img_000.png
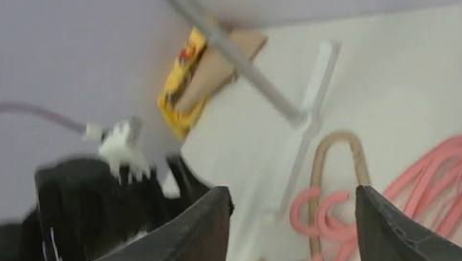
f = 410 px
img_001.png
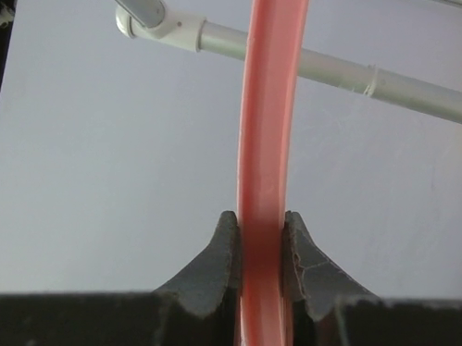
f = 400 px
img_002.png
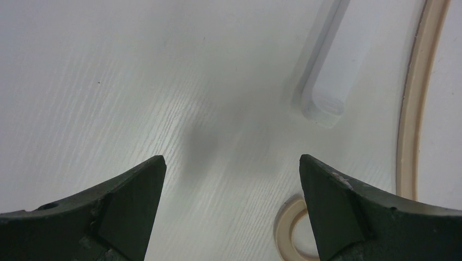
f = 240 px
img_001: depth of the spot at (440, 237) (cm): 68.1
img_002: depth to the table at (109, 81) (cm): 18.8
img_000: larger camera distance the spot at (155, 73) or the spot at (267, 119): spot at (155, 73)
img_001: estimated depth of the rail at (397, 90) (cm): 27.8
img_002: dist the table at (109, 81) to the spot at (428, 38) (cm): 26.6
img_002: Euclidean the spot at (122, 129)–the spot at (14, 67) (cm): 9.5
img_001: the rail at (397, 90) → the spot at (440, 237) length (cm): 50.8
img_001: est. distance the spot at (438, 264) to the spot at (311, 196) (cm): 26.2
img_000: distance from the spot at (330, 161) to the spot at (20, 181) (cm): 57.8
